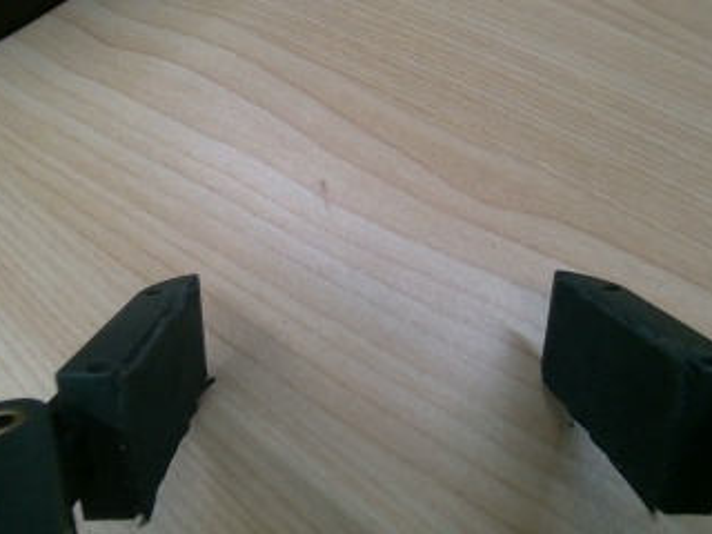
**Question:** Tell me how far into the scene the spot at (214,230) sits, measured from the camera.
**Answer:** ~12.2 cm

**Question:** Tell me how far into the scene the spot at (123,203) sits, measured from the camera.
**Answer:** ~12.6 cm

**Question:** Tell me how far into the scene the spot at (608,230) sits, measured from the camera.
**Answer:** ~12.5 cm

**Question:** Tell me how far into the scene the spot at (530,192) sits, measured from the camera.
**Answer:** ~13.0 cm

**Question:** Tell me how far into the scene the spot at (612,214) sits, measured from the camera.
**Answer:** ~12.8 cm

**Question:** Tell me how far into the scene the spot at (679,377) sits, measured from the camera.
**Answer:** ~6.2 cm

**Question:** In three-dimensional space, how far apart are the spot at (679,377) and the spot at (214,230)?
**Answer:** ~10.0 cm

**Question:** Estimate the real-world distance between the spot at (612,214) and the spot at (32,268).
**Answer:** ~14.8 cm

